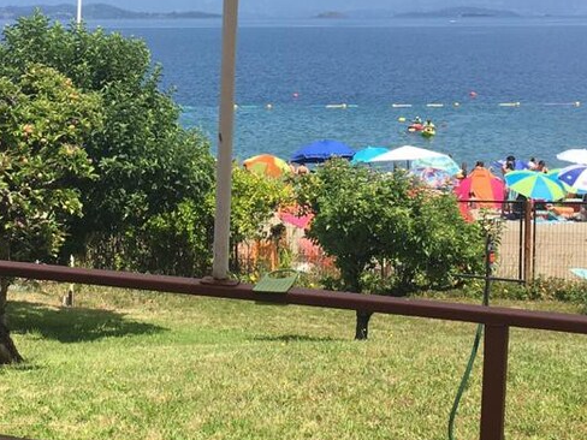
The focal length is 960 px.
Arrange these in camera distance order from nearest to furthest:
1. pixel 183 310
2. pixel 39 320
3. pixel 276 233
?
pixel 39 320, pixel 183 310, pixel 276 233

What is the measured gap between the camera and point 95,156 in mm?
14678

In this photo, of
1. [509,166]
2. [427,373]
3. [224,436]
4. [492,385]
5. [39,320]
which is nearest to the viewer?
[492,385]

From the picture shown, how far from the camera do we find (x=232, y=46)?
256cm

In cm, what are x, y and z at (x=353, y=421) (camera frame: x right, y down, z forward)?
(32, 111, 554)

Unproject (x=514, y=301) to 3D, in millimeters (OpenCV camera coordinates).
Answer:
(3699, 1335, 16702)

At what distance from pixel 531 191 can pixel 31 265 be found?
20.2 meters

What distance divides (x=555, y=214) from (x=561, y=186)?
17.0 feet

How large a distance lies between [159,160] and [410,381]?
28.5ft

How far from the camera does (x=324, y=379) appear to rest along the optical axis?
6.67 meters

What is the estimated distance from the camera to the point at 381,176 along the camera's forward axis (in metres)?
15.2

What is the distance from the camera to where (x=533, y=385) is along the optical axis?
6.58 metres

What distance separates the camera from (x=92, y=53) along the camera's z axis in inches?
650

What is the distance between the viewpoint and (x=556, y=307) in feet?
52.7

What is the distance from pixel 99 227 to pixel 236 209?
2350 mm

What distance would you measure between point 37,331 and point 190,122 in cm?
6150

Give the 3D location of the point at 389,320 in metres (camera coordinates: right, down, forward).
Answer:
(1.45, 1.52, 15.16)

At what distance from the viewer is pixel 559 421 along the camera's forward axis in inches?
222

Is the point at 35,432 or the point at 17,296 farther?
the point at 17,296

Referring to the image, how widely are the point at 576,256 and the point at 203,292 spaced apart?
2370 cm

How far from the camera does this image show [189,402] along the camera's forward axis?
5.91 meters

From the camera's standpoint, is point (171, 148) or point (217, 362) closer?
point (217, 362)

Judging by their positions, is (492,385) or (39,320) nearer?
(492,385)
